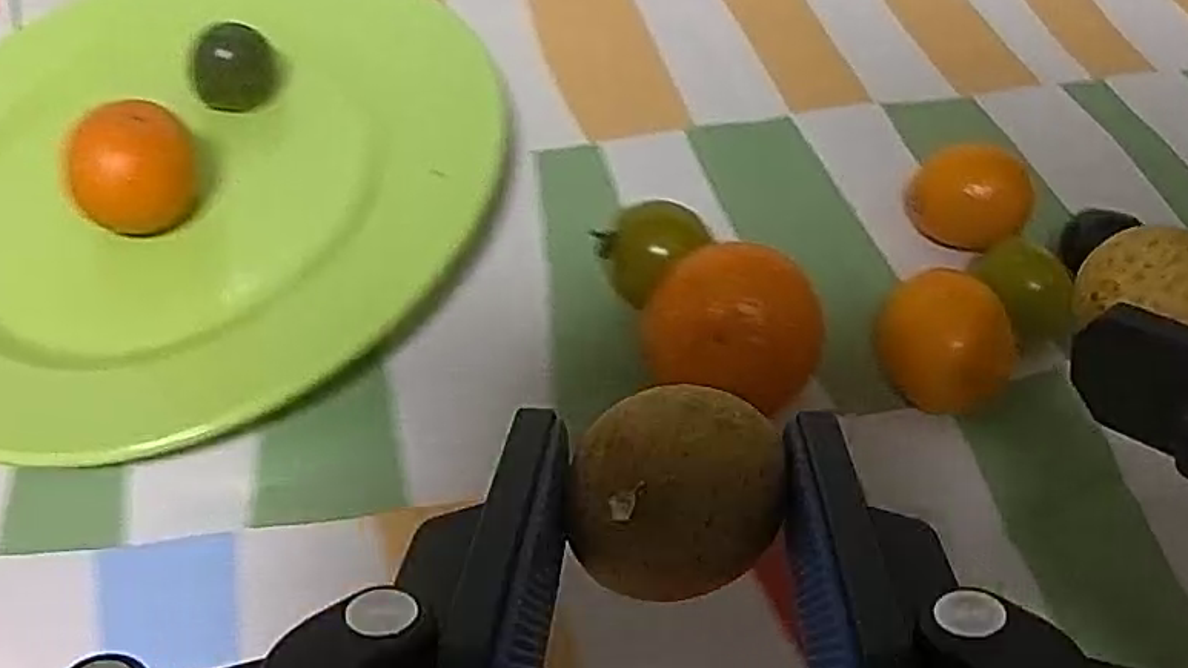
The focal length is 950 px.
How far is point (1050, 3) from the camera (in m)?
0.380
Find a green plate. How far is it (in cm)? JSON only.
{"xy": [31, 337], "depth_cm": 21.1}
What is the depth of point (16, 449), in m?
0.173
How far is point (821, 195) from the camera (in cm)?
27.8
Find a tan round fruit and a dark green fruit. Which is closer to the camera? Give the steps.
Tan round fruit: pixel (680, 475), depth: about 10.9 cm
Dark green fruit: pixel (653, 232), depth: about 23.2 cm
Compare the depths: 10.9 < 23.2
Answer: tan round fruit
